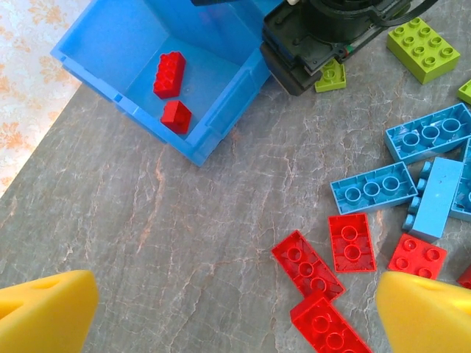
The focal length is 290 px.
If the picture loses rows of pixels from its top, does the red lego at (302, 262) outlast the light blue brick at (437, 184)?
yes
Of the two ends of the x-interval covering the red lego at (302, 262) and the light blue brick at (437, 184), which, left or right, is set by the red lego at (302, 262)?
left
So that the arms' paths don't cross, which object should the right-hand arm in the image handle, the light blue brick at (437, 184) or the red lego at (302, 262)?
the light blue brick
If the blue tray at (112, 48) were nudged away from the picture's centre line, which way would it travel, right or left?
left
